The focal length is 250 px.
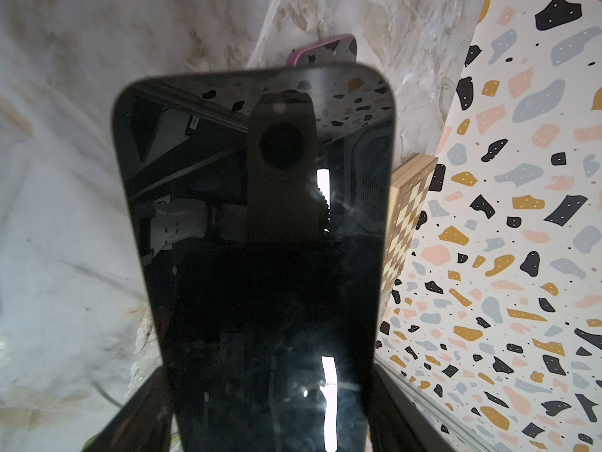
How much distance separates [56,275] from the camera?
4.52 inches

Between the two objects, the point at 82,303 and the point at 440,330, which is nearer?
the point at 82,303

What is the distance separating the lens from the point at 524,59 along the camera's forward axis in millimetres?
416

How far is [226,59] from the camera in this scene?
0.141m

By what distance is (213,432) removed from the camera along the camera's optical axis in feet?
0.269

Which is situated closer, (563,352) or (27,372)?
(27,372)

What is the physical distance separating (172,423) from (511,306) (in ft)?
2.290

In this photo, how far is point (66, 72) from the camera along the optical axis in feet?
0.306

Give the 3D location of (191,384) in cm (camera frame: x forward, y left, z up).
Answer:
(7.6, 3.5, -4.7)

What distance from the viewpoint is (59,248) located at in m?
0.112

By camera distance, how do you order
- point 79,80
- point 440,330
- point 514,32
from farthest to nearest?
point 440,330
point 514,32
point 79,80

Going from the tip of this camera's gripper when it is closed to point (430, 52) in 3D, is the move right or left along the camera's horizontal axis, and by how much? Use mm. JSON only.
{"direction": "right", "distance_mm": 159}

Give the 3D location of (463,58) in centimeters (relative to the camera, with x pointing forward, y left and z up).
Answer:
(40.8, -23.2, 22.7)

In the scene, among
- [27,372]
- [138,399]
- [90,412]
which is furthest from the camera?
[90,412]

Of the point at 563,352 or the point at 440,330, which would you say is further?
the point at 440,330

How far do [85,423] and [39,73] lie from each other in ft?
0.680

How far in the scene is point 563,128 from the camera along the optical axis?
16.59 inches

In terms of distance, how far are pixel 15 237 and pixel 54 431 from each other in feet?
0.440

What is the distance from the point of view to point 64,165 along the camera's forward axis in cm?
10.3

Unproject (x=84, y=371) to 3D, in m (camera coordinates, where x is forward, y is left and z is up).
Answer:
(0.145, 0.139, -0.087)

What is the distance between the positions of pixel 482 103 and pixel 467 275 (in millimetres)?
331

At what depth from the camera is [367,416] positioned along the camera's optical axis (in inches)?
2.75

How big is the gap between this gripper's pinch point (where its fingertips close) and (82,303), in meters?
0.120

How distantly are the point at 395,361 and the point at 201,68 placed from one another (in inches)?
38.55

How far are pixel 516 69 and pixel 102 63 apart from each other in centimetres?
53.6

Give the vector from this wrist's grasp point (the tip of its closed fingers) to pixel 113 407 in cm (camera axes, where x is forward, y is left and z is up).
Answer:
(7.9, 13.1, -7.5)

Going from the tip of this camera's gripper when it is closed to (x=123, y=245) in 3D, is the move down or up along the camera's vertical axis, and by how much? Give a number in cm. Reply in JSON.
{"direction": "up", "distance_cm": 4.3}
